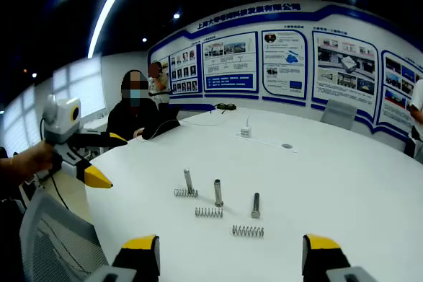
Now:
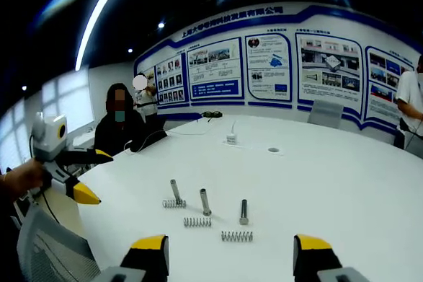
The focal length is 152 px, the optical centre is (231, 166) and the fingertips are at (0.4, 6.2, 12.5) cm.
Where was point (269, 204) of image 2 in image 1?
[280, 200]
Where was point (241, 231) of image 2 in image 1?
[252, 226]
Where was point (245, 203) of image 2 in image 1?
[257, 196]
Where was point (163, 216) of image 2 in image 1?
[174, 205]
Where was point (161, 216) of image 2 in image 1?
[171, 204]
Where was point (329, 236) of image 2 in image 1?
[337, 236]
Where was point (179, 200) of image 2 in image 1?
[191, 189]
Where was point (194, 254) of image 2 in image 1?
[204, 246]
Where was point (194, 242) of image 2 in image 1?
[205, 233]
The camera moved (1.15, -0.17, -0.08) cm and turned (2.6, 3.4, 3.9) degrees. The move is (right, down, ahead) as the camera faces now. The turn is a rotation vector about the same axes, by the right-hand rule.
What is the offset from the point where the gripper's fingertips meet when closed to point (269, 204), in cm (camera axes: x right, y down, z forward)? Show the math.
Match in image 1: (280, 200)
Lens distortion: small
Without the rotation = (280, 200) rotated by (-2.6, -3.4, -3.9) degrees = (273, 204)
Shift in x = 273 - 269 = 4 px, too small to triangulate
Depth by eye ~ 30.0 cm
Right of the camera ~ 7.7 cm
Down from the camera ~ 7.9 cm
Offset = (right, down, depth) - fingertips = (7.7, 7.9, 30.0) - (0.4, 6.2, 12.5) = (7.3, 1.7, 17.5) cm
Would closing now pinch that exact spot? no
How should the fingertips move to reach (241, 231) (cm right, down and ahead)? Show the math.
Match in image 1: (252, 226)
Lens distortion: small
Without the rotation = (252, 226) rotated by (-2.6, -3.4, -3.9) degrees = (247, 232)
Shift in x = 247 - 241 = 6 px, too small to triangulate
Depth by eye ~ 24.5 cm
Right of the camera ~ 1.7 cm
Down from the camera ~ 11.4 cm
Offset = (right, down, depth) - fingertips = (1.7, 11.4, 24.5) - (0.4, 6.2, 12.5) = (1.3, 5.2, 12.0) cm
Would closing now pinch that exact spot? no
